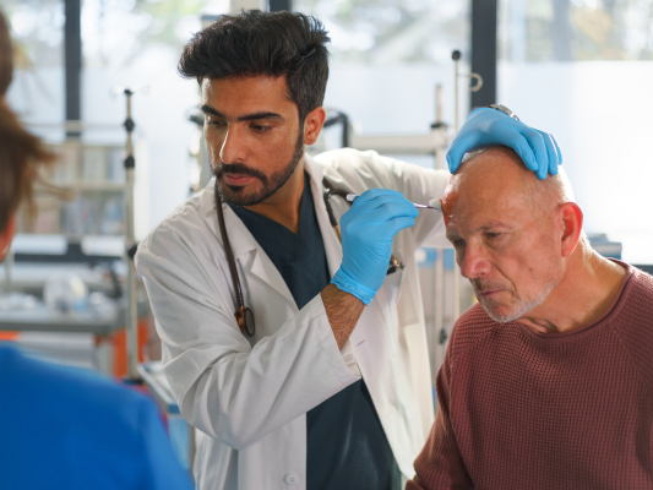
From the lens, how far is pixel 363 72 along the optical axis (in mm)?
3757

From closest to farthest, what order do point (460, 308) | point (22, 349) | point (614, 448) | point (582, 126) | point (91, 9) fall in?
point (22, 349) < point (614, 448) < point (460, 308) < point (582, 126) < point (91, 9)

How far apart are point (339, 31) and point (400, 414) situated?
9.57 feet

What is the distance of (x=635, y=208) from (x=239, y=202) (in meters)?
2.80

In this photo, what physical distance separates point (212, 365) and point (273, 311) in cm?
22

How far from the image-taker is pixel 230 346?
1.19 meters

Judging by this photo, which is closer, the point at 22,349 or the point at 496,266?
the point at 22,349

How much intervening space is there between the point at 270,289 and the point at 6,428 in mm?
856

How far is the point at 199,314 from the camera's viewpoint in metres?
1.20

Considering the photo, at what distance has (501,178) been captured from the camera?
1.12 metres

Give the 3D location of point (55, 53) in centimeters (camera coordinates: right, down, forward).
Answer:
(-186, -132, 425)

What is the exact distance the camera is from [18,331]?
3.21 m

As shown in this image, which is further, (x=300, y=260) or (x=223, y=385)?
(x=300, y=260)

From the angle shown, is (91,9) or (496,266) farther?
(91,9)

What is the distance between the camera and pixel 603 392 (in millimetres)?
1109

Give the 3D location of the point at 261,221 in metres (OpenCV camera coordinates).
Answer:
(-0.15, -0.06, 1.43)

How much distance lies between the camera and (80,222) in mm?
3731

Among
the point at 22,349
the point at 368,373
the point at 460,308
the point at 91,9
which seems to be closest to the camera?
the point at 22,349

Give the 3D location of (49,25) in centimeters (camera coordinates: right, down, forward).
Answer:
(-190, -151, 423)

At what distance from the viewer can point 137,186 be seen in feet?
11.5

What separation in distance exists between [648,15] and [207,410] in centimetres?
331

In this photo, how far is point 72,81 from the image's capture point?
14.0 feet

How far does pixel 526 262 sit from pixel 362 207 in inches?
12.8
